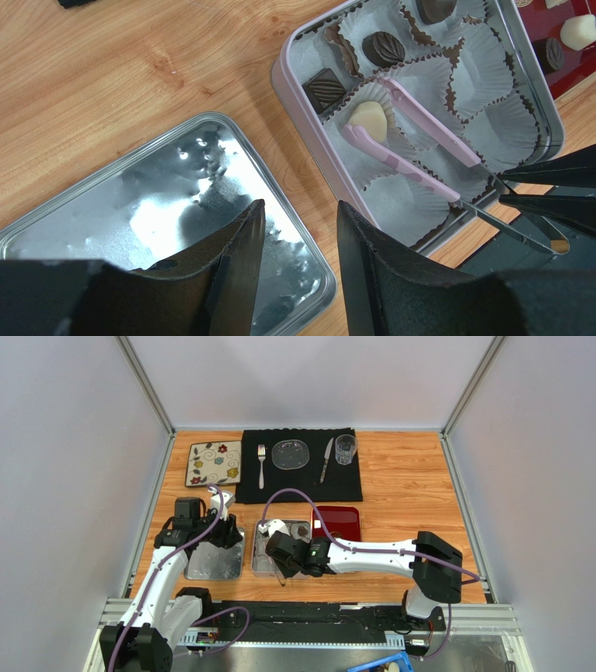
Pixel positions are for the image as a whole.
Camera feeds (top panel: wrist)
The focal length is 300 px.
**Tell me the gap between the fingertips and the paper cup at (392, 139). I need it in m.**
From the fingertips, the distance to the paper cup at (392, 139) comes to 0.122 metres.

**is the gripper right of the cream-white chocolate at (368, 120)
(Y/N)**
N

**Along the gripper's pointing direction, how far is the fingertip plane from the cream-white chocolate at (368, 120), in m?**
Looking down the gripper's axis, the fingertips are behind the cream-white chocolate at (368, 120) by 0.099 metres.

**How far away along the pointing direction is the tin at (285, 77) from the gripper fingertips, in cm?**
For the fingertips to be even with the tin at (285, 77), the arm must advance 9.7 centimetres.

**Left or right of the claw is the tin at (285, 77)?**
For alignment with the tin at (285, 77), the direction of travel is left.

